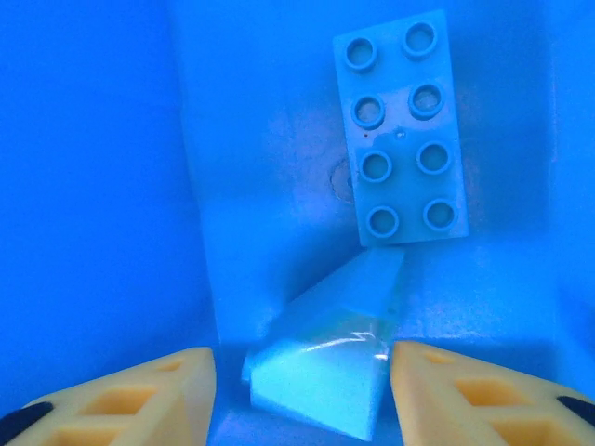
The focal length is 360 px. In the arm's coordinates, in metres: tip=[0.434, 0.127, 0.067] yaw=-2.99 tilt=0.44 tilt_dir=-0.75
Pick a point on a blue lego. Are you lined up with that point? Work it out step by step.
Blue lego: pixel (393, 65)
Where the gripper would land: (335, 304)
Offset right in the image: about 0.021 m
Offset up in the image: about 0.079 m
Image right, in the arm's axes = (cos(yaw), sin(yaw)) = (cos(-2.99), sin(-2.99)) = (-0.989, -0.151)
Image up, in the arm's axes = (-sin(yaw), cos(yaw)) = (0.151, -0.989)
Move = offset right * image right + offset up * image up = 0.021 * (-0.989, -0.151) + 0.079 * (0.151, -0.989) = (-0.009, -0.081) m
New position = tip + move = (0.434, 0.127) + (-0.009, -0.081) = (0.425, 0.046) m
Distance to move = sqrt((-0.009)^2 + (-0.081)^2) = 0.081 m
Lined up (within 0.02 m)? 0.081 >= 0.02, so no
